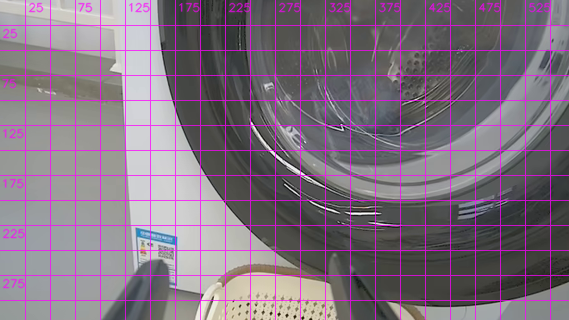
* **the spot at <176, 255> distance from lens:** 23.3 inches.
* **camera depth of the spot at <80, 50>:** 53.6 inches.
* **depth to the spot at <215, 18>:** 16.6 inches.
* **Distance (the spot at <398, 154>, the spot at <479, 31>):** 5.9 inches.
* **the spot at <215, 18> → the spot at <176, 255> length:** 13.6 inches.
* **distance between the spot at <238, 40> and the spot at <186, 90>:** 3.0 inches.
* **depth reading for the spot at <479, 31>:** 17.1 inches.
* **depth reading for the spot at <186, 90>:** 17.5 inches.
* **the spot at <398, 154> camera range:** 19.2 inches.
